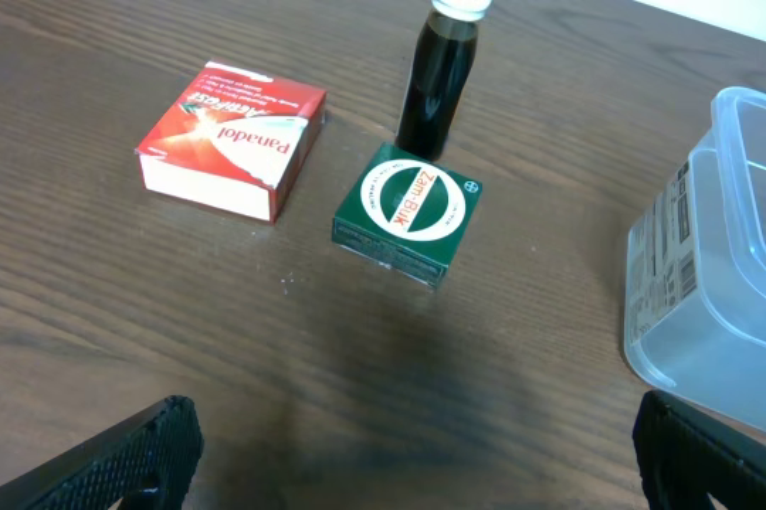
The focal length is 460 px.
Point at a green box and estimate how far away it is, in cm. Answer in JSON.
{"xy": [404, 213], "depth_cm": 23.6}
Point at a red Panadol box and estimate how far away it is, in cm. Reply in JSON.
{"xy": [224, 148], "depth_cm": 23.4}
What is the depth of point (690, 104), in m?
0.40
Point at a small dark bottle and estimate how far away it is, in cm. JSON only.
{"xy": [446, 50], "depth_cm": 23.7}
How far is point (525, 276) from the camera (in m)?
0.26
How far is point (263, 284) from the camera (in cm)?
22.5
